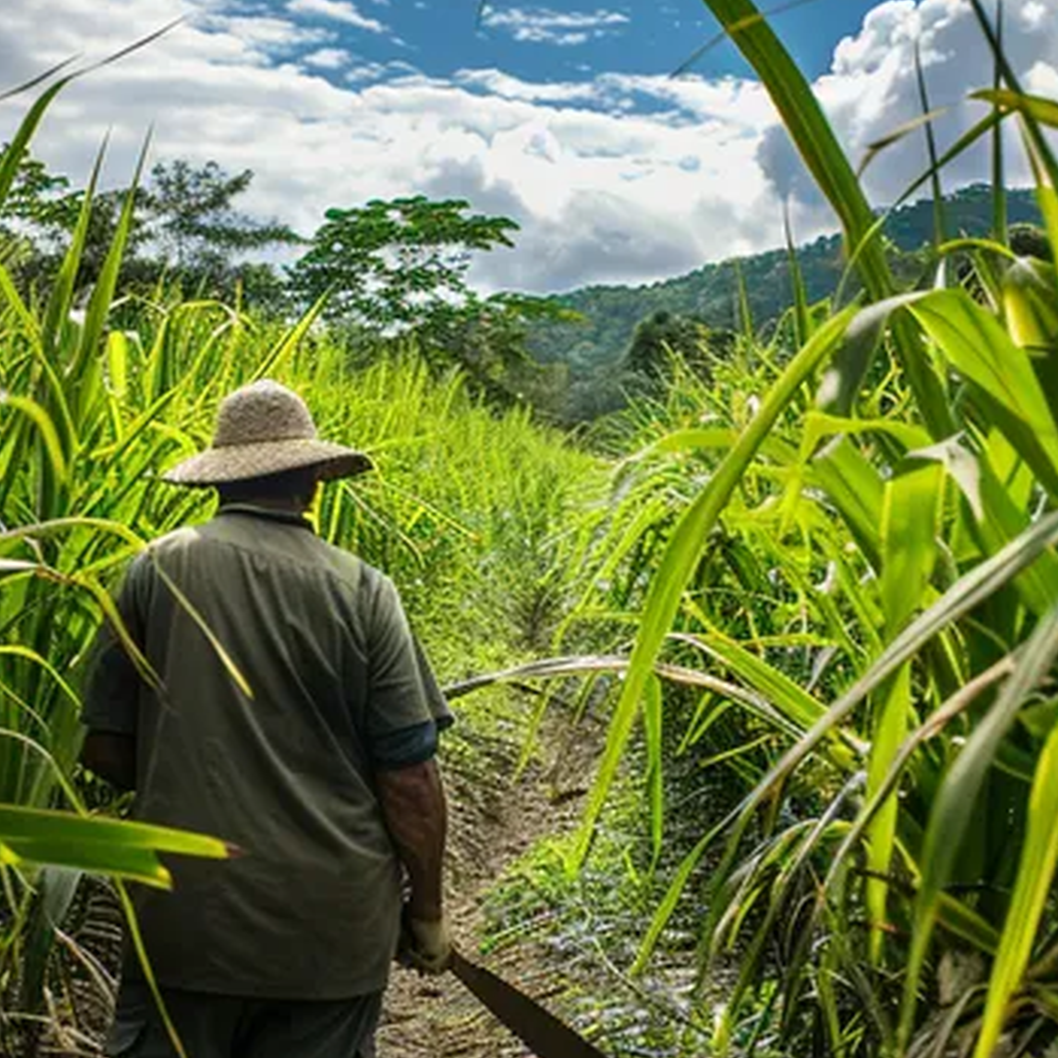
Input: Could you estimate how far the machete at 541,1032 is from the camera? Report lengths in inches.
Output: 148 inches
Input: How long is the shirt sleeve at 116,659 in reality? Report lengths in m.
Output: 0.29 meters
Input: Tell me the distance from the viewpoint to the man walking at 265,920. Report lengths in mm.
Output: 3493 millimeters
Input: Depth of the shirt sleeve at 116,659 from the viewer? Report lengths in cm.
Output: 355 centimeters
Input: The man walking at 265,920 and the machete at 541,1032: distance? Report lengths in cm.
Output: 56 centimeters
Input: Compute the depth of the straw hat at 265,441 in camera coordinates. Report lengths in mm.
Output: 3715 millimeters
